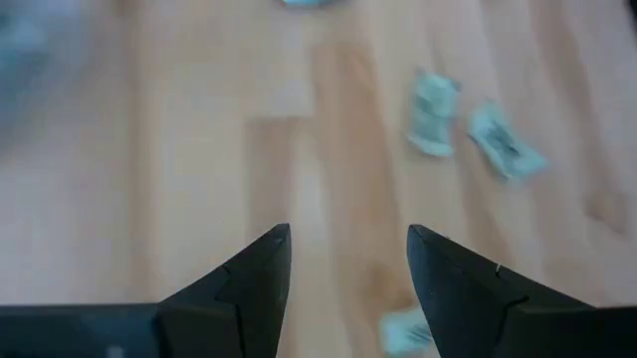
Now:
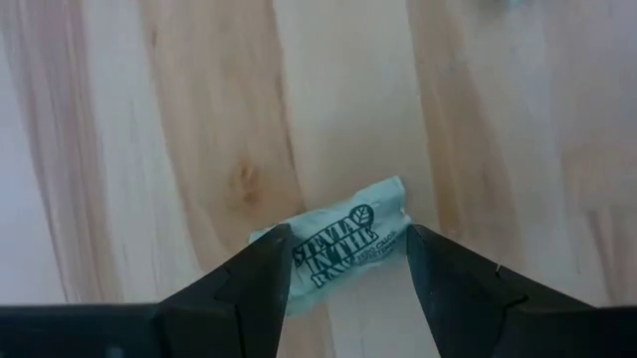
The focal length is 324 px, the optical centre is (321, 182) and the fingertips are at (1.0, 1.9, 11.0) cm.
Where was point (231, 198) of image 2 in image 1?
[370, 288]
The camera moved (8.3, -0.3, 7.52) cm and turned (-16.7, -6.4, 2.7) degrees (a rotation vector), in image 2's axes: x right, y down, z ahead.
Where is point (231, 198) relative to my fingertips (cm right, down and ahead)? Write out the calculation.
In image 1: (370, 288)
Lens distortion: small
Corrected for the turn = (370, 288) rotated by (16.7, 6.4, -2.7) degrees = (407, 188)
Shift in x = 407 − 231 = 176 px
Pixels from centre = 407 − 321 = 86 px
Depth = (focal length × move right − pixels from centre × move ahead) / shift = (324 × 8.3 − 86 × 7.52) / 176 = (2689.2 − 646.72) / 176 = 2042.48 / 176 = 11.6 cm
Right of the camera = (x − centre x) × depth / focal length = (231 − 321) × 11.6 / 324 = -3.2 cm
Down from the camera = (y − centre y) × depth / focal length = (198 − 182) × 11.6 / 324 = 0.6 cm
Offset = (right, down, depth) − fingertips = (-3.2, 0.6, 11.6) − (1.0, 1.9, 11.0) = (-4.2, -1.3, 0.6) cm
Between the fingers? maybe
